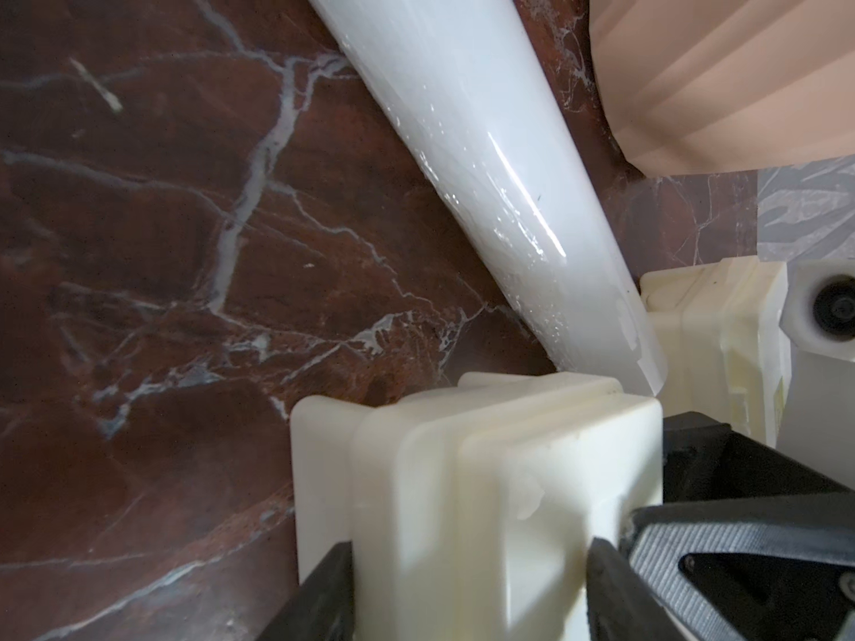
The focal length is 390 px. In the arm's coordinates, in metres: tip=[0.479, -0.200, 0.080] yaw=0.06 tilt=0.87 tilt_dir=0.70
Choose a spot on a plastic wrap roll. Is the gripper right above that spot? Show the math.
Plastic wrap roll: pixel (447, 65)
Going straight down, the gripper lands at: (470, 560)
Error right in the image ≈ 0.010 m (measured in the arm's xy plane; from this camera angle, the point appears left of the landing spot)
Error up in the image ≈ 0.129 m
Image right, in the arm's axes = (cos(yaw), sin(yaw)) = (cos(0.06), sin(0.06)) = (0.998, 0.060)
Image up, in the arm's axes = (-sin(yaw), cos(yaw)) = (-0.060, 0.998)
Move = error right × image right + error up × image up = 0.010 × (0.998, 0.060) + 0.129 × (-0.060, 0.998) = (0.002, 0.129) m
Goal = tip + move = (0.479, -0.200) + (0.002, 0.129) = (0.481, -0.071) m
Length of the move = √(0.002² + 0.129²) = 0.129 m
Lined up (within 0.02 m)? 0.129 ≥ 0.02, so no
